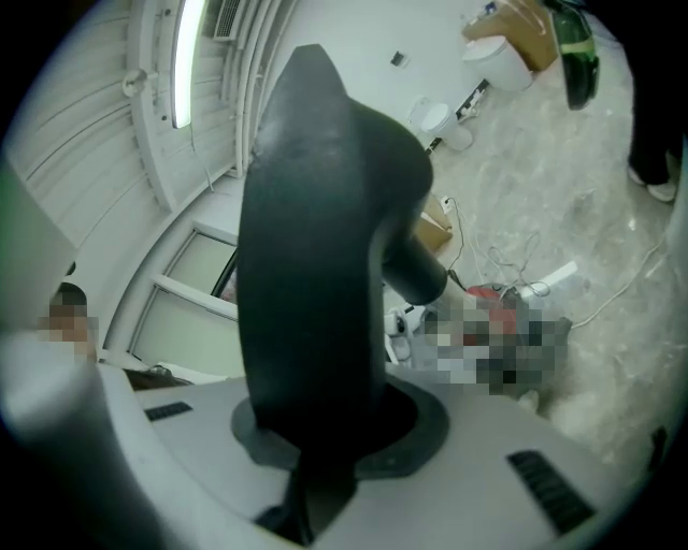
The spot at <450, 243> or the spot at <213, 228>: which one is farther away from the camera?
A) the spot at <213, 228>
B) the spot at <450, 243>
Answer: A)
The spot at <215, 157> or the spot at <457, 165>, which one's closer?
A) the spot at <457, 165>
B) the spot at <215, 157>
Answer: A)
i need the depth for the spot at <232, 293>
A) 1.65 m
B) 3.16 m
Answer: A)
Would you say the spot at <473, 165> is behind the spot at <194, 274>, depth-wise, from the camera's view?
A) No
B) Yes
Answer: A)
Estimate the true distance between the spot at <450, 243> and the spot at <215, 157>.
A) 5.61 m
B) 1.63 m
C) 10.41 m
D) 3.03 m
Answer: D)
